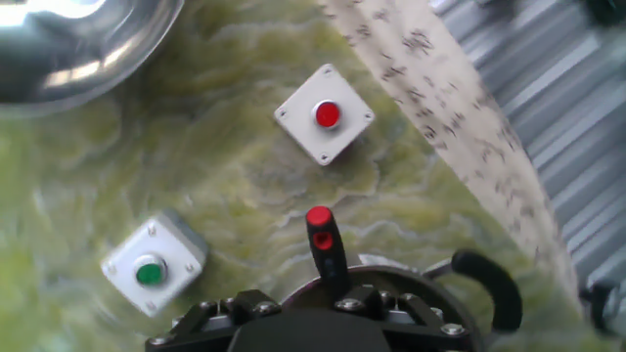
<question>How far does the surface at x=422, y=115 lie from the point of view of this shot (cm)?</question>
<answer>52.4 centimeters</answer>
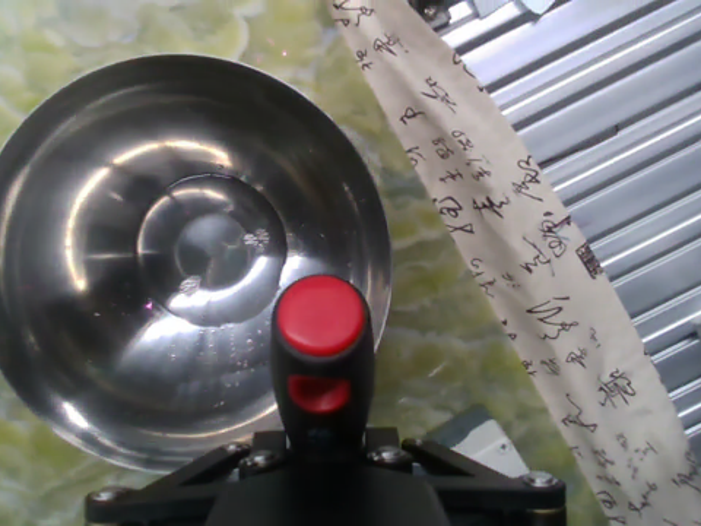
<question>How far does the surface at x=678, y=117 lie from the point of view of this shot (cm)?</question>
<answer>57.9 centimeters</answer>
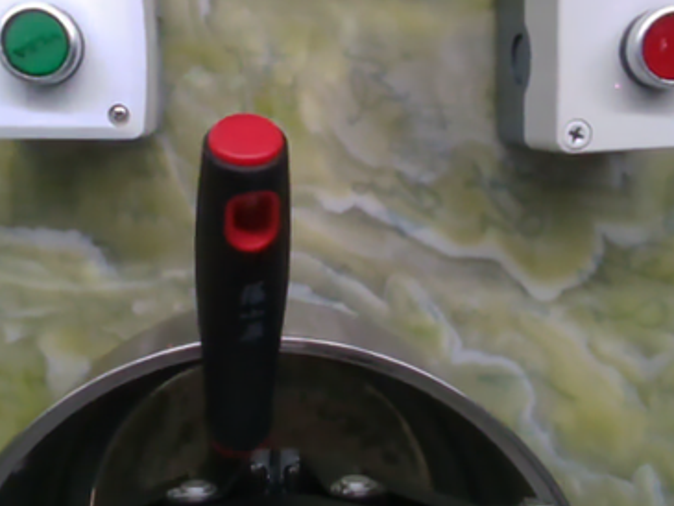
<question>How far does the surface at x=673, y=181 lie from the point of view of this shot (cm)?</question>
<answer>41.2 centimeters</answer>
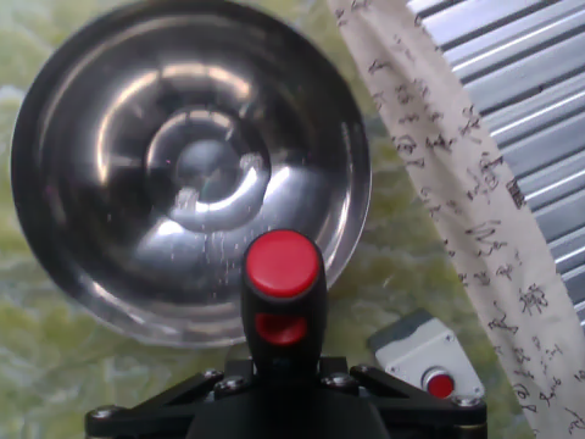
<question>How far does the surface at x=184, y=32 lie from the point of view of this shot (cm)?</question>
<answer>44.3 centimeters</answer>
